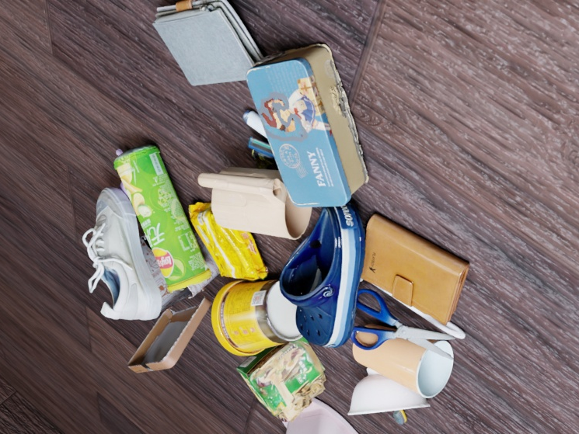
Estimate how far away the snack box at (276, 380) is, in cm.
119.0
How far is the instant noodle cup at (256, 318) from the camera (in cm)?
107.8
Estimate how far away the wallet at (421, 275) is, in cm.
86.7
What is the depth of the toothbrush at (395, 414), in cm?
107.2
